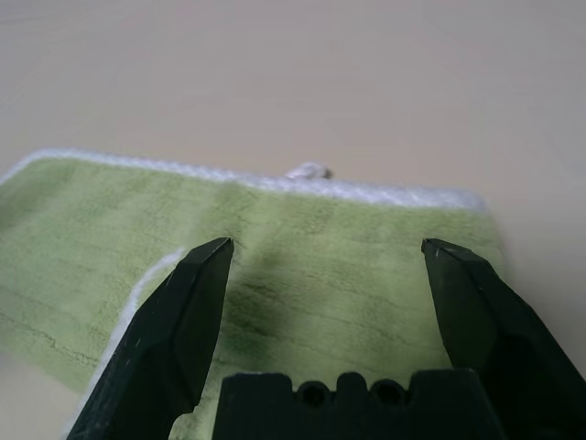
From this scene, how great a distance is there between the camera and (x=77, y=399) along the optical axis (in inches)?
6.76

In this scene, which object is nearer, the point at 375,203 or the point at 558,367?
the point at 558,367

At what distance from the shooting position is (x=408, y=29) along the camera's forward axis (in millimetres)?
237

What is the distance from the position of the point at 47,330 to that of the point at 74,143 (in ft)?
0.510

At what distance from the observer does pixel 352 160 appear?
0.195 meters

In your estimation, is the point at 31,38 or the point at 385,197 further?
the point at 31,38

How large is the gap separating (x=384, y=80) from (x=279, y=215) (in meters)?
0.112

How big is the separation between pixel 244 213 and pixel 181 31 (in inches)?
9.02

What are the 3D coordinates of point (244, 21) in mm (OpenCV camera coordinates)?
(-37, -169, 302)

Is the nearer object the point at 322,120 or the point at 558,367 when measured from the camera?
the point at 558,367

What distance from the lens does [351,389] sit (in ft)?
0.198

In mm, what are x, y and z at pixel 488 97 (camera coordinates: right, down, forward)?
(107, -67, 192)

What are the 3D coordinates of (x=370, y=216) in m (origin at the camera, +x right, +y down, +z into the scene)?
(0.037, -0.003, 0.165)

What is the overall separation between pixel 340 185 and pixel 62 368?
165mm

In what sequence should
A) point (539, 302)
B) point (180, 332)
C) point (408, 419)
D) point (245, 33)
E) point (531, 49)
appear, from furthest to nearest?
point (245, 33) > point (531, 49) > point (539, 302) > point (180, 332) > point (408, 419)

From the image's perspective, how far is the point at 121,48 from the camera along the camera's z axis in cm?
34.1

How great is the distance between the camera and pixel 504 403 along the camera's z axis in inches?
3.02

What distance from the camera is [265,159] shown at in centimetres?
21.3

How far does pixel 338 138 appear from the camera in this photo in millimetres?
206

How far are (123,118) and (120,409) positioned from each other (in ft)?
0.862

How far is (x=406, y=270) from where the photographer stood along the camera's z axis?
0.480 feet

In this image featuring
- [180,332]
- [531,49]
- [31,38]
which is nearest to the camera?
[180,332]
